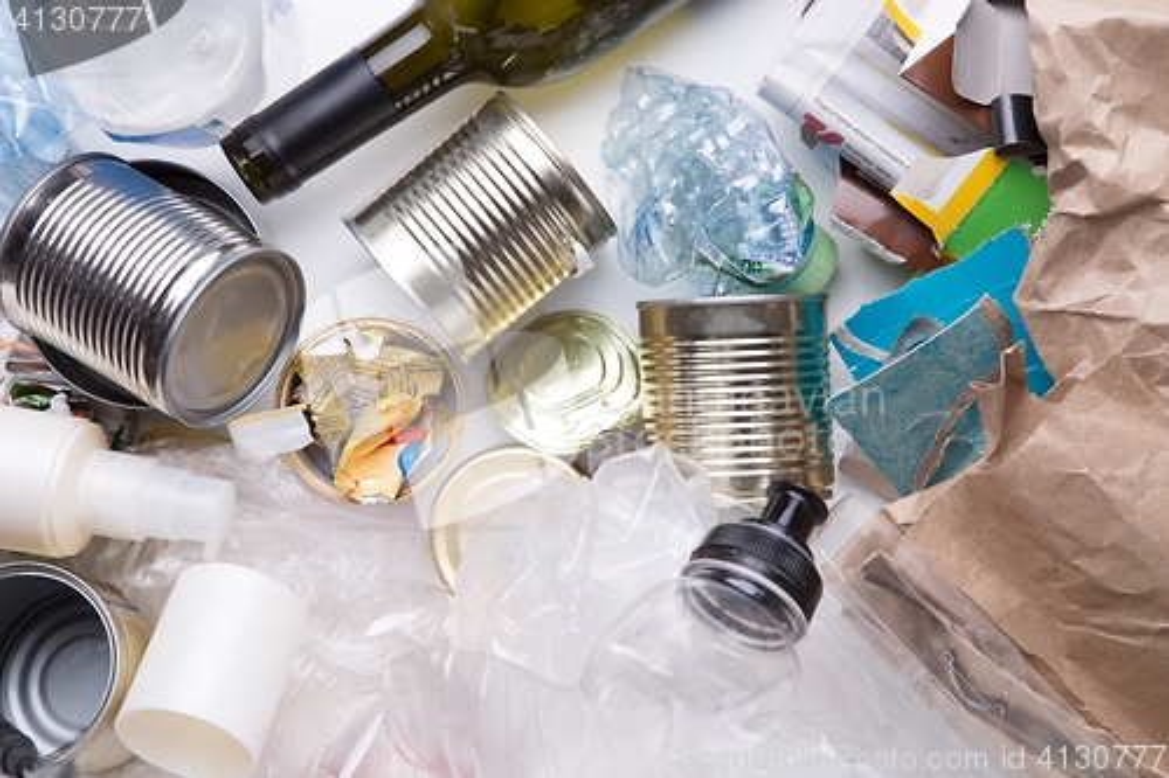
<question>What's the spatial distance between the aluminum tin can at pixel (482,225) and the crushed plastic bottle at pixel (709,192)?</question>
<answer>About 9.7 centimetres.</answer>
<question>The aluminum tin can at pixel (482,225) vs the bottle cap at pixel (768,557), which is nearer the lens?</question>
<answer>The nearer one is the bottle cap.</answer>
<question>delta depth the spot at (284,134) vs the spot at (1149,648)?</question>
<answer>6.0 centimetres.</answer>
<question>Measure how far the bottle cap at pixel (768,557) and the spot at (17,370) are from each other.</question>
<answer>Estimated: 32.3 centimetres.</answer>
<question>Need depth of the crushed plastic bottle at pixel (709,192) from the camera.</question>
<answer>Looks like 48.6 centimetres.</answer>
